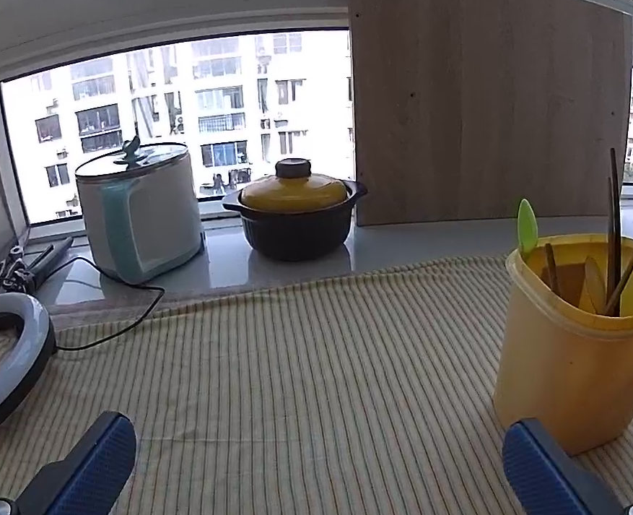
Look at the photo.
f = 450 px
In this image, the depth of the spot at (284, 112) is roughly 0.72 m.
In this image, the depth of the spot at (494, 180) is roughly 0.70 m.
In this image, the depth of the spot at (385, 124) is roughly 0.64 m.
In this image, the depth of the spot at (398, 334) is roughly 0.44 m.
